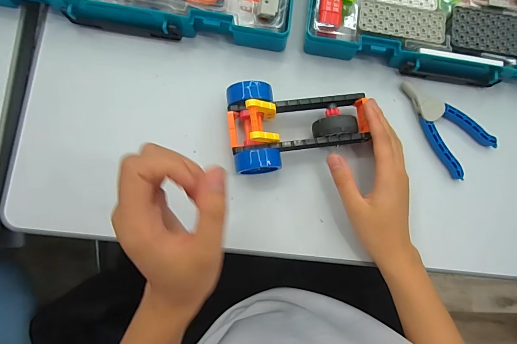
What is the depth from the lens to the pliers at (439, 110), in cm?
40.1
